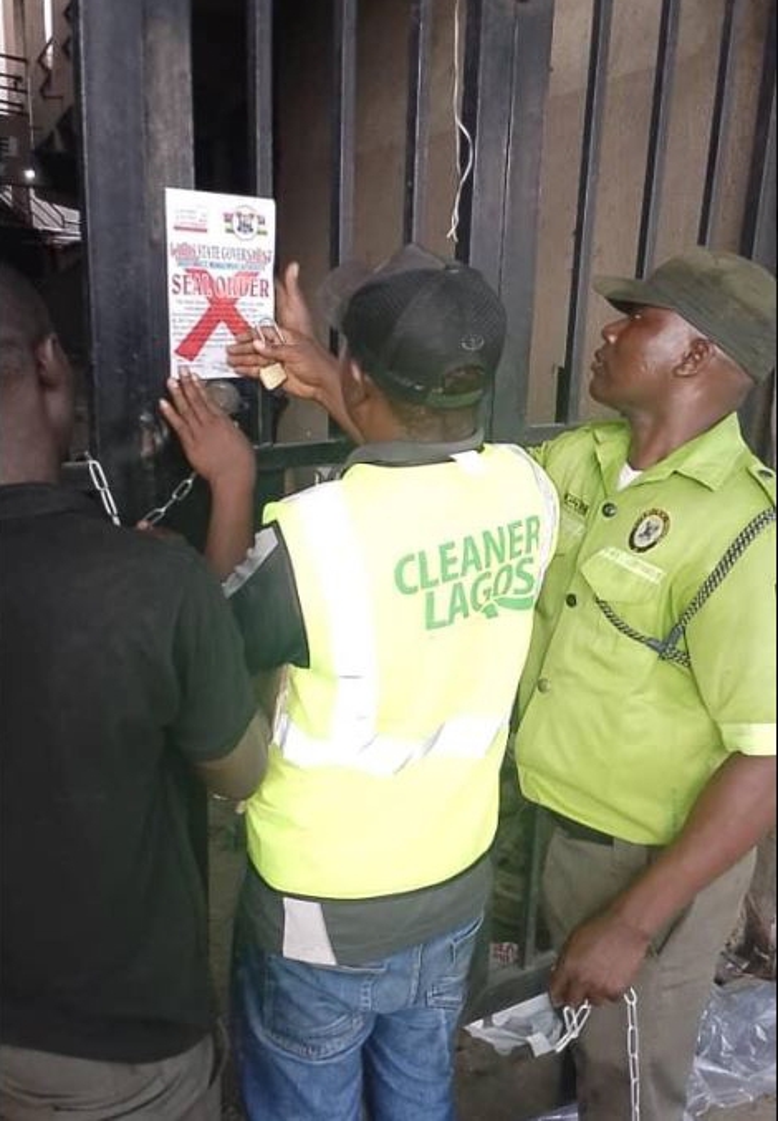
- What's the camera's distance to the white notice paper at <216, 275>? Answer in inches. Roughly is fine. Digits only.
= 81
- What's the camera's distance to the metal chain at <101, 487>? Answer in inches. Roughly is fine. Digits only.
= 78
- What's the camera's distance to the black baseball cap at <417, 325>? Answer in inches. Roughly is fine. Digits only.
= 70
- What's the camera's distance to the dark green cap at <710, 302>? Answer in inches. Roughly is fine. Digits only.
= 76
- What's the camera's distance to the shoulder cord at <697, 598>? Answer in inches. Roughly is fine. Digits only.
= 75
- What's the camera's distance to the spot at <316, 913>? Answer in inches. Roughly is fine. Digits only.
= 75
